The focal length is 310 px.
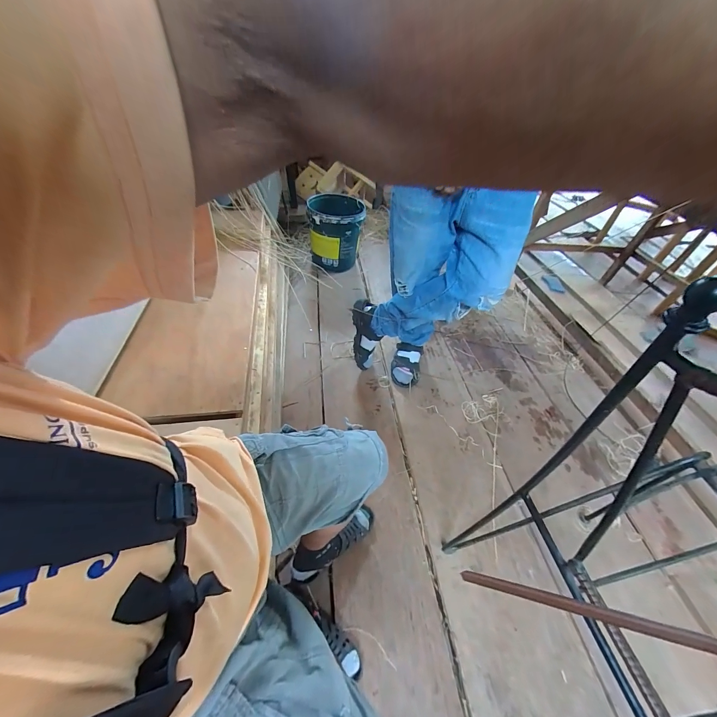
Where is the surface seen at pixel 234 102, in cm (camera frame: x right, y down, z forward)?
(-3.7, -7.6, 9.1)

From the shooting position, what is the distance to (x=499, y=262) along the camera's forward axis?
2.589 feet

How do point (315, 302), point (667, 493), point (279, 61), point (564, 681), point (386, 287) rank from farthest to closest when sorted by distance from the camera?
point (386, 287) → point (315, 302) → point (667, 493) → point (564, 681) → point (279, 61)

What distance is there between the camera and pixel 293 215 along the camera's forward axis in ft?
7.191

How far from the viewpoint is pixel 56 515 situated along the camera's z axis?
0.155 m

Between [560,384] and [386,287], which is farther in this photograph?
[386,287]

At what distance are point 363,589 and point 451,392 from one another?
2.366 ft

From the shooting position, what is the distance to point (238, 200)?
4.384 ft

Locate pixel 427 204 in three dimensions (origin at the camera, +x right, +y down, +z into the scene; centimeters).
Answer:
(17.2, -38.5, 76.4)

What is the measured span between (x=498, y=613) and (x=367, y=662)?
337 millimetres

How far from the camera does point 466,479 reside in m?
0.960

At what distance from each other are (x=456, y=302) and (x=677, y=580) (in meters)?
0.932

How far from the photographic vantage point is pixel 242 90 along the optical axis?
0.292 feet

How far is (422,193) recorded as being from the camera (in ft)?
2.448

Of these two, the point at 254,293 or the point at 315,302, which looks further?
the point at 315,302

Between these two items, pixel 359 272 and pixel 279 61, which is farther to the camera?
pixel 359 272

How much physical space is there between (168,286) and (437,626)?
0.929 m

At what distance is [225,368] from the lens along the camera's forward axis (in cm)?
81.8

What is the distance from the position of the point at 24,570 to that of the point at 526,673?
3.168 feet

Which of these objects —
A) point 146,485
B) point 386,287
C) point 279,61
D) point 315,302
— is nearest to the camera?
point 279,61

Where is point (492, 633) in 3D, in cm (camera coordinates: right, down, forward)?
(31.7, 64.9, 72.3)

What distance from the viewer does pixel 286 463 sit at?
20.04 inches

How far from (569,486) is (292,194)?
270.3cm
